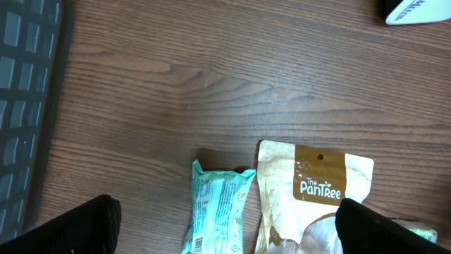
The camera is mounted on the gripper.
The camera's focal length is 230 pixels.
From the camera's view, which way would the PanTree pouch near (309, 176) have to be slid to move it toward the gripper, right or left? Left.
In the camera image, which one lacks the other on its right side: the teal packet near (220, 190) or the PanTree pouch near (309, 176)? The PanTree pouch.
